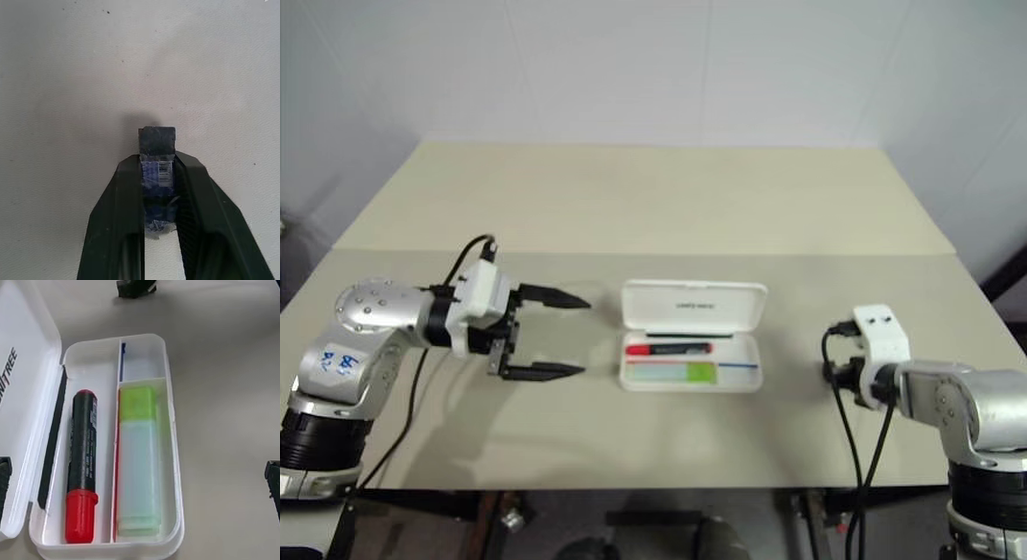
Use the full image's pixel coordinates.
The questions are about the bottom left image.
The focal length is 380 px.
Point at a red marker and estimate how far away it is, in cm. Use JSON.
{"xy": [82, 461], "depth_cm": 23.5}
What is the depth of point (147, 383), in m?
0.272
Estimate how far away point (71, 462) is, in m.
0.238
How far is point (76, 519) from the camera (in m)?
0.213
